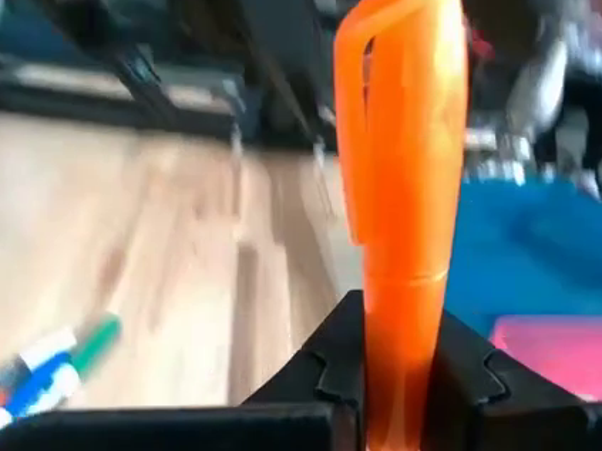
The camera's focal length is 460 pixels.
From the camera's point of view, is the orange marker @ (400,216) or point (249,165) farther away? Point (249,165), by depth.
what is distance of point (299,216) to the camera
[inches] It's about 19.2 in away.
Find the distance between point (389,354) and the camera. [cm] Around 7.3 cm.
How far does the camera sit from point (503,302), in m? 0.412 m, roughly.
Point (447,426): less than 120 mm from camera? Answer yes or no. Yes.
